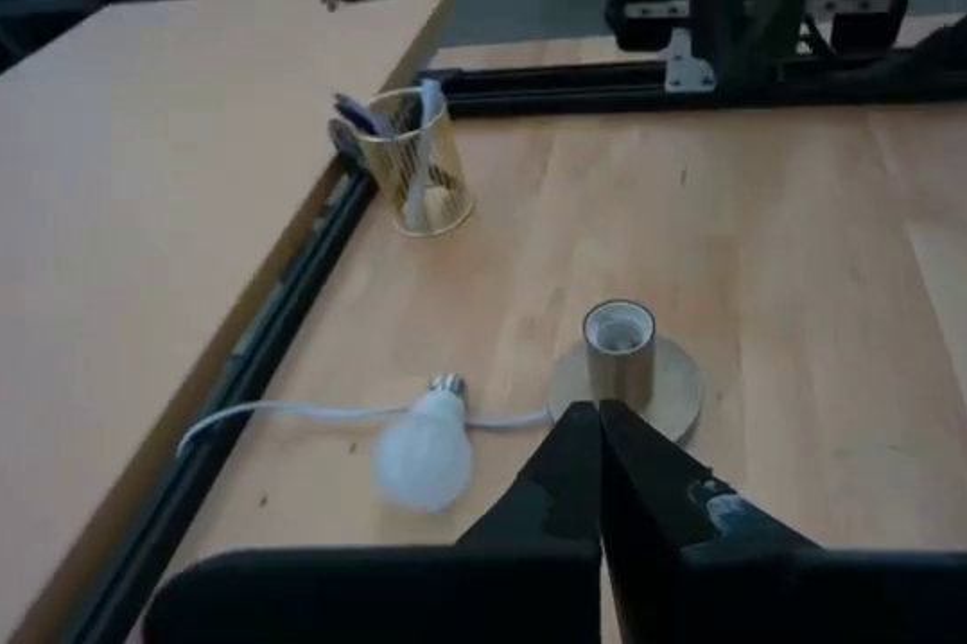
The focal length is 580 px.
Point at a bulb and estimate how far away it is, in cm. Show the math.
Position in the image: (424, 454)
Edges: (423, 395), (423, 510)
Size in pixels = 510 - 395 = 115 px
Physical size ≈ 7.1 cm
Depth = focal length * physical size / size in pixels = 580 * 7.1 / 115 = 35.8 cm
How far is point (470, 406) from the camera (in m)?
0.408
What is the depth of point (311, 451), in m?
0.400
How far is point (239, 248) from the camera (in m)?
0.543
